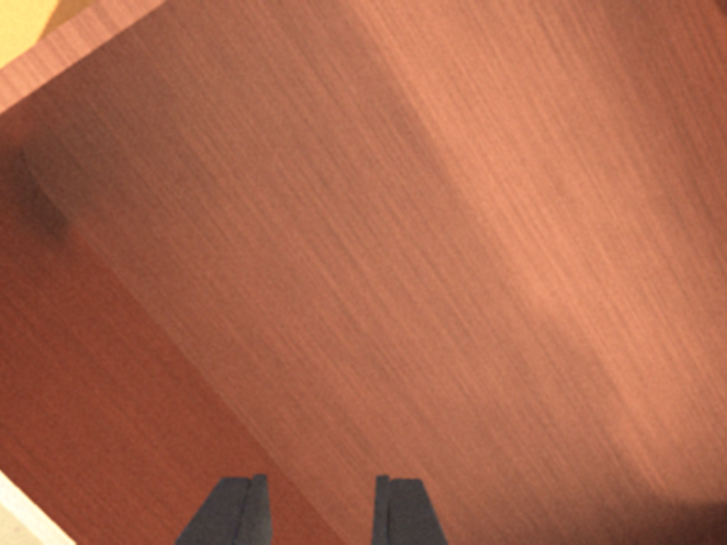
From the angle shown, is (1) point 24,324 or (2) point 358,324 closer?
(1) point 24,324

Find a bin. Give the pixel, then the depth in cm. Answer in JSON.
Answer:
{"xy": [424, 270], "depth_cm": 23.4}

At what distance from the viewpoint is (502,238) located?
22.9 centimetres

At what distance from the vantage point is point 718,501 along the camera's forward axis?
10.45 inches

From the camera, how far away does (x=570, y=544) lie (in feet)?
0.907

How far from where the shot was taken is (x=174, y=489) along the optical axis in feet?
0.713

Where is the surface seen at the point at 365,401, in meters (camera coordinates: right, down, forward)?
(0.001, 0.038, 0.255)

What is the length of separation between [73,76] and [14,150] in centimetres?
2.4

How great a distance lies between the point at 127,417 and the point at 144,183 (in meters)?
0.059

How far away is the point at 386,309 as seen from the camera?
240 millimetres

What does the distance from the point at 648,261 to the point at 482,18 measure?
78 mm

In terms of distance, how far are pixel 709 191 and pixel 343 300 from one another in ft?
0.328

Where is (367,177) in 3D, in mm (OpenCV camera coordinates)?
(1, -24, 223)

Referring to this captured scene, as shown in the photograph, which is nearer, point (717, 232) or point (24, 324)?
point (24, 324)

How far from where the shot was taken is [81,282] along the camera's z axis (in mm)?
225

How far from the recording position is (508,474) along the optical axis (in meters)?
0.265

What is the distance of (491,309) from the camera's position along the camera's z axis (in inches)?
9.39
